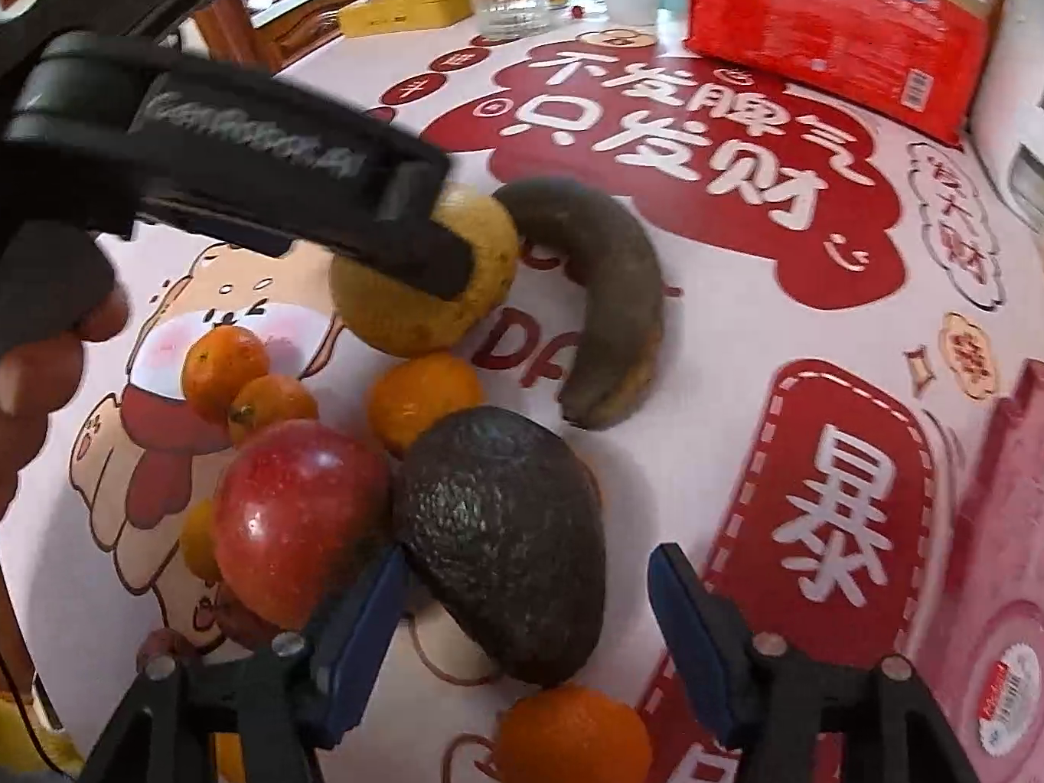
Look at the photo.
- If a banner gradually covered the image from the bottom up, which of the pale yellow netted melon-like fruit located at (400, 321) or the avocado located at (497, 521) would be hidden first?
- The avocado.
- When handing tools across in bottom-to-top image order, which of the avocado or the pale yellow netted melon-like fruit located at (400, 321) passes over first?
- The avocado.
